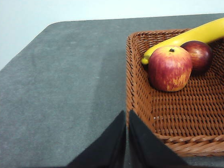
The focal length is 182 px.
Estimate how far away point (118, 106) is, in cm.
29.4
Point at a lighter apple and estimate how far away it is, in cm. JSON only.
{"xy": [169, 68], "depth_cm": 27.1}
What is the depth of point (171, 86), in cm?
28.8
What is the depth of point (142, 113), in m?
0.223
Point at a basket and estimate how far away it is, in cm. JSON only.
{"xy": [221, 108], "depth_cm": 27.5}
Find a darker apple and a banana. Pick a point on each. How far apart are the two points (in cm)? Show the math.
Darker apple: at (200, 55), depth ≈ 30.8 cm
Banana: at (197, 36), depth ≈ 34.4 cm
Difference in the image plane ≈ 4.0 cm
Depth difference = 34.4 - 30.8 = 3.6 cm
Distance = sqrt(difference in the image plane^2 + depth difference^2) = sqrt(4.0^2 + 3.6^2) = 5.4 cm
